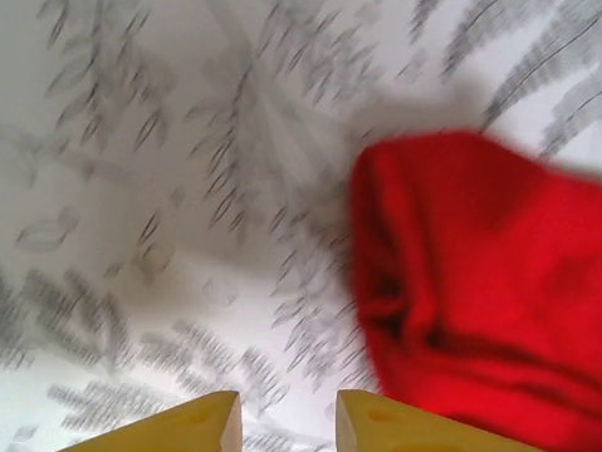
Q1. Where along the depth axis is the point at [434, 227], counting from the camera in centimeters? Leave out the unit.
A1. 12.1

Q2. How far away does the point at [287, 342] sit from the point where this was shot in centimeters? Leave out the unit.
A2. 12.2

Q3. How far is the point at [449, 275] from me, looking through this camera in centimeters? Leave out the unit.
A3. 12.3

Q4. How much distance lies between the point at [449, 323] and the point at [167, 96], point to point in centimeters? Leave out the unit.
A4. 8.7

Q5. Check which of the point at [167, 96] and the point at [186, 431] is farther from the camera.
A5. point at [167, 96]

Q6. The point at [290, 13] — depth in centimeters? Leave out the unit.
A6. 10.7

Q7. Camera distance of the point at [449, 323] in centimeters? Leave out the unit.
A7. 12.5

